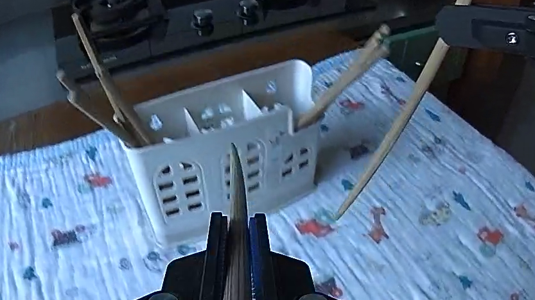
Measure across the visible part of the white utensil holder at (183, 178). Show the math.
Real size ≈ 18.2 cm
Opposite edges: (136, 181), (319, 126)
Size in pixels = sqrt((319 - 136)^2 + (181 - 126)^2) = 191 px
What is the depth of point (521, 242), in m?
0.364
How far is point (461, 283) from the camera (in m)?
0.338
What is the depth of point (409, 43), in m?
0.903
